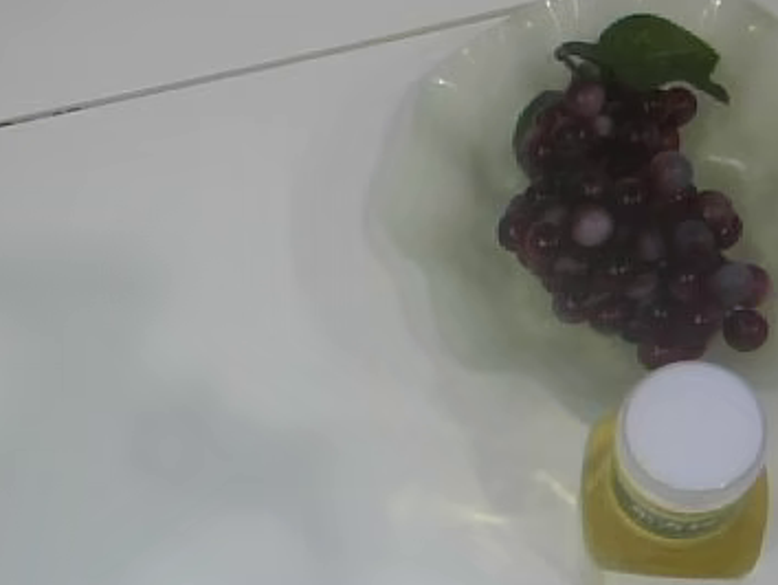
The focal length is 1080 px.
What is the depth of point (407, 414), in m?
0.53
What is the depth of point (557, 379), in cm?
47.7
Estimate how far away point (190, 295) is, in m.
0.58
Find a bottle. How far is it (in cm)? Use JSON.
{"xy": [673, 498], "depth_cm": 30.1}
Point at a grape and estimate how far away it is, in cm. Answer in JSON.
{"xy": [748, 328], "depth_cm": 46.8}
